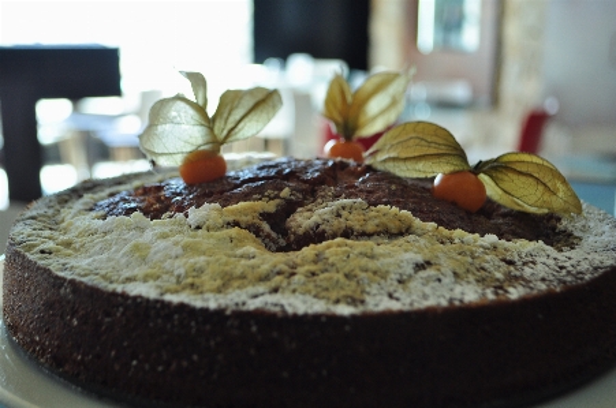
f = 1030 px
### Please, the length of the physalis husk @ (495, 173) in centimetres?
About 7.2 cm

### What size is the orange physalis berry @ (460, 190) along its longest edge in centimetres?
About 1.8 cm

